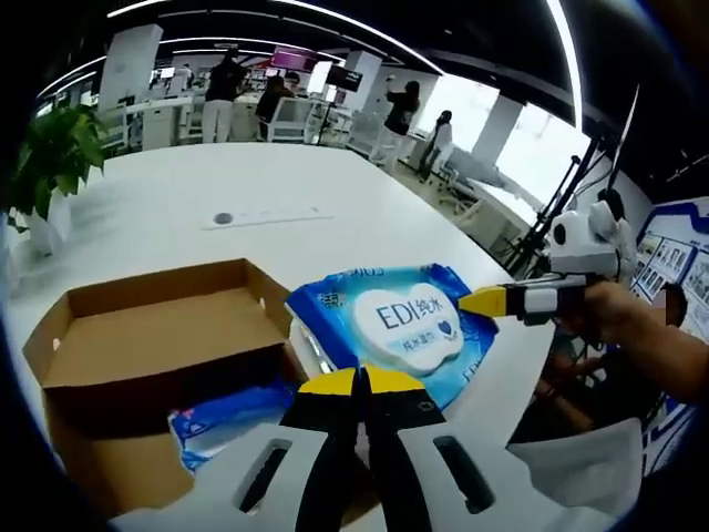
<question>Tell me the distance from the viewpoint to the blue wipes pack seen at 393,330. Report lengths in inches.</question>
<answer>The depth of the blue wipes pack seen at 393,330 is 5.7 inches.</answer>
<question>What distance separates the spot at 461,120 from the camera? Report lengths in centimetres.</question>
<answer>Along the camera's viewing axis, the spot at 461,120 is 415.5 centimetres out.</answer>
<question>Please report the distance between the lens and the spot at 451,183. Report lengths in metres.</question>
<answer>From where the picture was taken, the spot at 451,183 is about 3.600 metres away.</answer>
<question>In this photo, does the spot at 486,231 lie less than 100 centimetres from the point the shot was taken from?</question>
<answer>No</answer>
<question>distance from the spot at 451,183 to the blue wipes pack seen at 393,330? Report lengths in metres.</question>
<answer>The segment joining the spot at 451,183 and the blue wipes pack seen at 393,330 has a length of 4.013 metres.</answer>
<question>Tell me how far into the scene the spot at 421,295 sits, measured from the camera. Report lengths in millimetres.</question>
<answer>Measured from the camera, the spot at 421,295 is 184 millimetres away.</answer>
